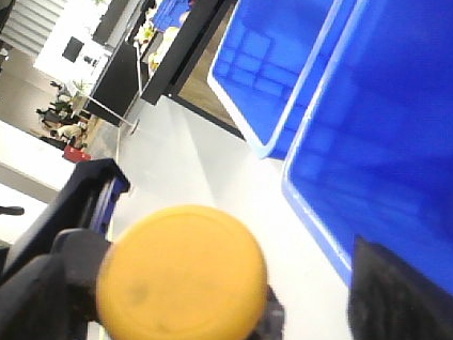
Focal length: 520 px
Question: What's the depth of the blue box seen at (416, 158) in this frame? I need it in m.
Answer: 0.481 meters

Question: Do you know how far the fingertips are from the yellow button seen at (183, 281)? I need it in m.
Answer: 0.006 meters

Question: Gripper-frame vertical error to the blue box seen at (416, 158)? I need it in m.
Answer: 0.111 meters down

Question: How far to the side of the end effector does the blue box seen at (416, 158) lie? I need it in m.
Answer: 0.193 meters right

